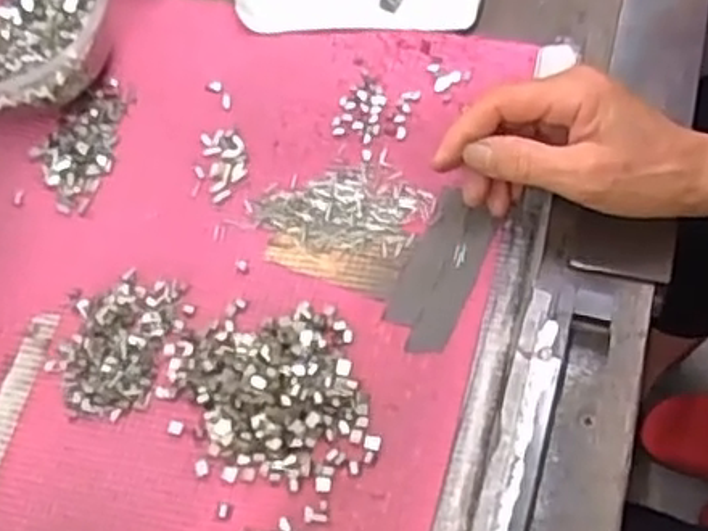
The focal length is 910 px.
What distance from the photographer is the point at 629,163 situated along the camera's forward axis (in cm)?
40.2

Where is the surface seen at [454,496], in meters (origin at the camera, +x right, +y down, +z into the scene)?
(0.046, 0.100, 0.417)

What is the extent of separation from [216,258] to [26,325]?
0.100 meters

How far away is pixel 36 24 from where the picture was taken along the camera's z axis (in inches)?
21.53

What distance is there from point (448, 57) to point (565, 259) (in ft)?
0.449

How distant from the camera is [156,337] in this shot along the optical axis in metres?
0.468

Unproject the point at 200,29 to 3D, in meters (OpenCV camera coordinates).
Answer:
(-0.092, -0.143, 0.545)

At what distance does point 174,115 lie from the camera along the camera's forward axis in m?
0.523

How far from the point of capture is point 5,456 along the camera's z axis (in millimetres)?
463

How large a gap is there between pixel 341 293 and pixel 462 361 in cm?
7.0

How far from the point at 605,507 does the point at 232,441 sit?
17.2 cm

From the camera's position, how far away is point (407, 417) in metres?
0.435

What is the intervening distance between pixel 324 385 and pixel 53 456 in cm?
13.3

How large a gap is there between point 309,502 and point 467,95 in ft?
0.743

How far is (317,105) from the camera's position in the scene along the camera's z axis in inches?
20.16

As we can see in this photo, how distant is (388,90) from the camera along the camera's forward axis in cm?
50.4

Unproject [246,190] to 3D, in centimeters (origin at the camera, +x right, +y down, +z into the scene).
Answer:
(-5.6, -4.2, 49.5)

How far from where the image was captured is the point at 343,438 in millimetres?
433
